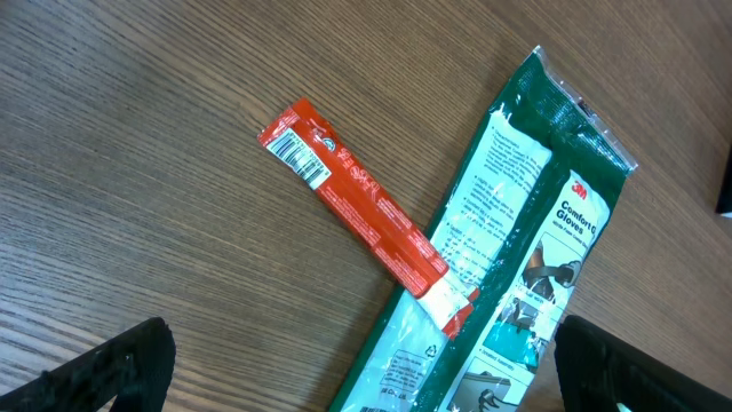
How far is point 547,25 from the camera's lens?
0.815ft

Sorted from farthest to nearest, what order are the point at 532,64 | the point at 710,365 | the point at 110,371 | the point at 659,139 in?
the point at 710,365
the point at 659,139
the point at 532,64
the point at 110,371

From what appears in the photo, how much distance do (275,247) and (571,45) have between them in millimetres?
242

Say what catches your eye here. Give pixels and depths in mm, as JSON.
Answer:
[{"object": "red sachet", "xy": [366, 212], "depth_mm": 201}]

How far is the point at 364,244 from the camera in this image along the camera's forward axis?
21.5 cm

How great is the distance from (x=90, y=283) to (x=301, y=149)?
4.57 inches

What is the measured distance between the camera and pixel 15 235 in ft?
0.516

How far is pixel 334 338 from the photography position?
0.216 metres

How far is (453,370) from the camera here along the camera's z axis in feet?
0.765

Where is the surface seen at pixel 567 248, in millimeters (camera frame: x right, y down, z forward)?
(138, 29, 254)

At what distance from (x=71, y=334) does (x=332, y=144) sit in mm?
151

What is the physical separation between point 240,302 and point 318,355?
0.182 feet

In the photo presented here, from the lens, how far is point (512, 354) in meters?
0.243

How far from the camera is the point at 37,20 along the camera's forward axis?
0.500 feet

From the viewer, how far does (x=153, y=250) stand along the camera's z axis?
177mm

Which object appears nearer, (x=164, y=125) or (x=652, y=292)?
(x=164, y=125)

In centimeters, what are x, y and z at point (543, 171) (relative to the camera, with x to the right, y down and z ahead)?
(11.5, -2.3, 24.2)

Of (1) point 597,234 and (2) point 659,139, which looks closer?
(1) point 597,234
